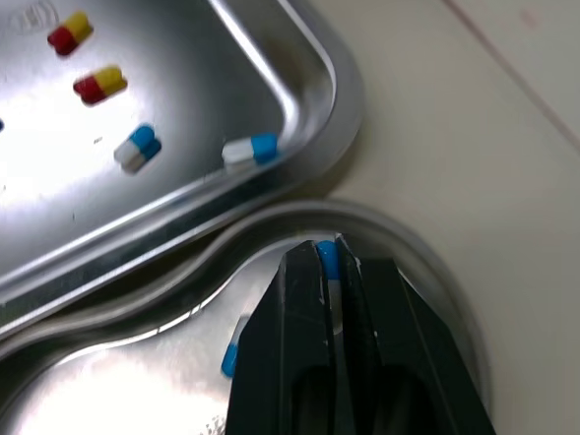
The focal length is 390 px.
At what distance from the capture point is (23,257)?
0.14 metres

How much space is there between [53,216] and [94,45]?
87 millimetres

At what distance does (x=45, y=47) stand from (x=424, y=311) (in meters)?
0.20

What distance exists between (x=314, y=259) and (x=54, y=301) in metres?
0.09

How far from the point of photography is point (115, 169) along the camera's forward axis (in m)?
0.16

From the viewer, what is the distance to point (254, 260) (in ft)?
0.44

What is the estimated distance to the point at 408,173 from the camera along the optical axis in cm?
15.5

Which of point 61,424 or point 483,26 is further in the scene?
point 483,26

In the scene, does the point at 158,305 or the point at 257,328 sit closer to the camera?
the point at 257,328

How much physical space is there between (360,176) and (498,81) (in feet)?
0.29

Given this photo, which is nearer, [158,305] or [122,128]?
[158,305]

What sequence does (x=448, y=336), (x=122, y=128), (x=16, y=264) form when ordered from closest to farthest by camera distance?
(x=448, y=336) < (x=16, y=264) < (x=122, y=128)

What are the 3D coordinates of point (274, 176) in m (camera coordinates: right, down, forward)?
(-0.006, -0.014, 0.133)

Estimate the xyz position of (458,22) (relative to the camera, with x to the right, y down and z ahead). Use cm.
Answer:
(8.4, -9.8, 19.1)

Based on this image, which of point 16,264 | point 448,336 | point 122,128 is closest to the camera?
point 448,336

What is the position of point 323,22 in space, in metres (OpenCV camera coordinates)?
(0.014, -0.080, 0.157)

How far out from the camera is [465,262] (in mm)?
141

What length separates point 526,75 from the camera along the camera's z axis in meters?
0.18

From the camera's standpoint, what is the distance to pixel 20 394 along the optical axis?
0.12m

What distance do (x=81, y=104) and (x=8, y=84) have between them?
36 mm

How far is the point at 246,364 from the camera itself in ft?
0.21

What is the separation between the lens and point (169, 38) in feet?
0.60

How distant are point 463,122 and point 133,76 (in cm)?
14.9
